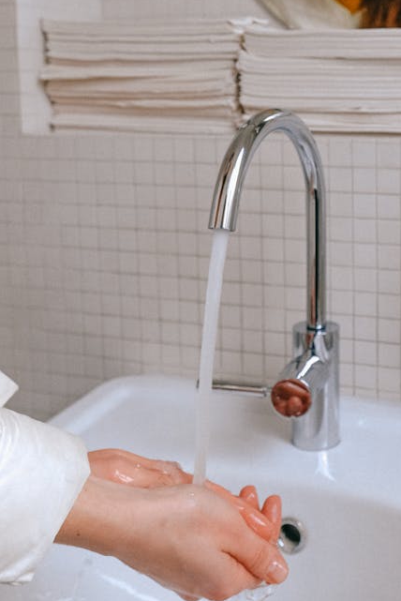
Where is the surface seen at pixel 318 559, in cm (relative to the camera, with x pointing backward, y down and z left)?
(-104, 27, -12)

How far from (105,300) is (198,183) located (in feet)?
0.69

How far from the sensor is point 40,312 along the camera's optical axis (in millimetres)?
1375

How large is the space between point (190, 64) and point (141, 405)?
0.43 meters

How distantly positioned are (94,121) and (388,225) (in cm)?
42

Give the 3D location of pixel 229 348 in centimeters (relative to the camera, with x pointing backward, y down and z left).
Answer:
(-127, 6, -4)

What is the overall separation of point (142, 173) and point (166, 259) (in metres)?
0.11

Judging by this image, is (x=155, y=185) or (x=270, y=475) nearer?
(x=270, y=475)

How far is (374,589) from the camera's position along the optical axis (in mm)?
1009

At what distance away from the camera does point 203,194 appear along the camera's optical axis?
1241 millimetres

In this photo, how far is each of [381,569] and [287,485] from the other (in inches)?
5.0

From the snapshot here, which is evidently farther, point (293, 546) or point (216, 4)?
point (216, 4)

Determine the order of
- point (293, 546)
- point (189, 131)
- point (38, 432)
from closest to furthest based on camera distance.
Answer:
point (38, 432)
point (293, 546)
point (189, 131)

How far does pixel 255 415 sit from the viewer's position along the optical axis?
1214mm

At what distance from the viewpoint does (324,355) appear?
1069 millimetres

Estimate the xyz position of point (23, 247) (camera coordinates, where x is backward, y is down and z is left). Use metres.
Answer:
(-1.36, -0.07, 0.24)

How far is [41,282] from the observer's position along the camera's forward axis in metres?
1.37

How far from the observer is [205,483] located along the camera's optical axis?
2.87 ft

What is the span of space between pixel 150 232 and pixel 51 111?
0.77ft

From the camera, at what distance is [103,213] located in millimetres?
1306

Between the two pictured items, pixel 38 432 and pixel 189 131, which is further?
pixel 189 131

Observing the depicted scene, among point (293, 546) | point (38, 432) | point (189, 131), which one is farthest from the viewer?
point (189, 131)

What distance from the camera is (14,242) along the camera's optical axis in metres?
1.37
